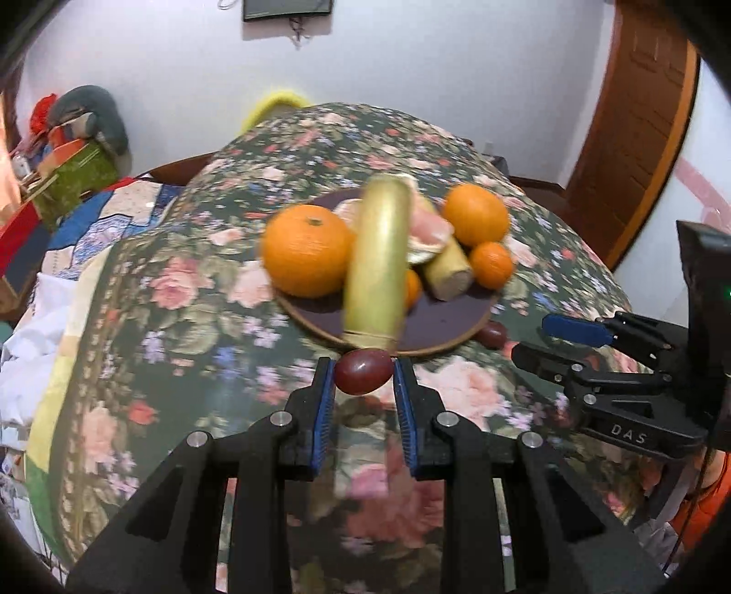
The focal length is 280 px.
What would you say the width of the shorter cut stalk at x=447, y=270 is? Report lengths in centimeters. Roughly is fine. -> 3 cm
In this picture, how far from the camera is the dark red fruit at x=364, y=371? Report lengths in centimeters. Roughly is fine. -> 11 cm
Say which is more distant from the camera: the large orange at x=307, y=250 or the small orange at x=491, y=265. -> the small orange
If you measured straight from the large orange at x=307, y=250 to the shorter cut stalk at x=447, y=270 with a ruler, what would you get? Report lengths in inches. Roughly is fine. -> 4 in
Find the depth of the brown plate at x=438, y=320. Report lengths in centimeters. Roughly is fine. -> 20 cm
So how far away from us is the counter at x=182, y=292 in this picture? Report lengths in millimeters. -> 185 mm
